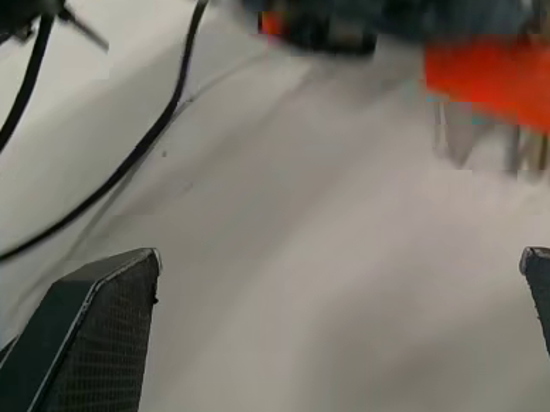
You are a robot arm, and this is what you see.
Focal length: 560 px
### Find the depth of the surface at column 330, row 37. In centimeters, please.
19.9

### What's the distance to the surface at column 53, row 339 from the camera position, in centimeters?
6.6

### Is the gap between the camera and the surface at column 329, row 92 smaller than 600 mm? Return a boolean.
true

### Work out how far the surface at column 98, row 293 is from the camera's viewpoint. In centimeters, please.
7.4

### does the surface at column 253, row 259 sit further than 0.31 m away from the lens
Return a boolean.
false

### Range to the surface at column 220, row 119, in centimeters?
28.8

